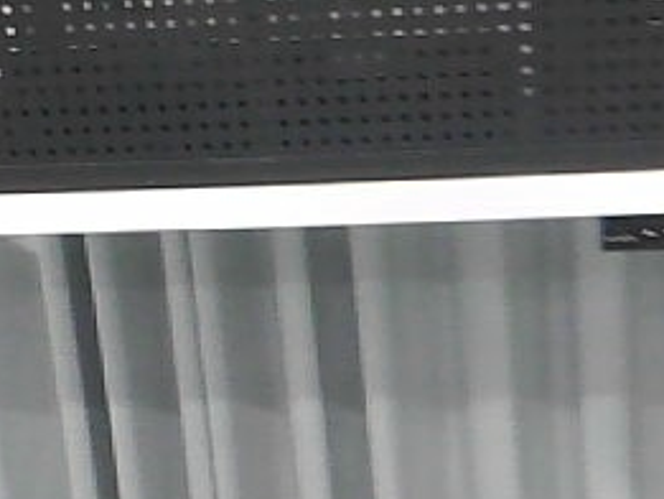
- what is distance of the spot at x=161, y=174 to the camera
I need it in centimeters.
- 101.6cm from the camera.
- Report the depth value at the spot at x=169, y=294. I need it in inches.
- I'd estimate 69.7in.
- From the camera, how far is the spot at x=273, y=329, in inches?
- Its depth is about 69.6in.
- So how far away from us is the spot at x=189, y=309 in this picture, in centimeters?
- 176.7cm or so.
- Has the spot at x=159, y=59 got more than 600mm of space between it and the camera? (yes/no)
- yes
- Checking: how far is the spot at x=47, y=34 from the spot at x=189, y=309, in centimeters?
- 80.0cm or so.
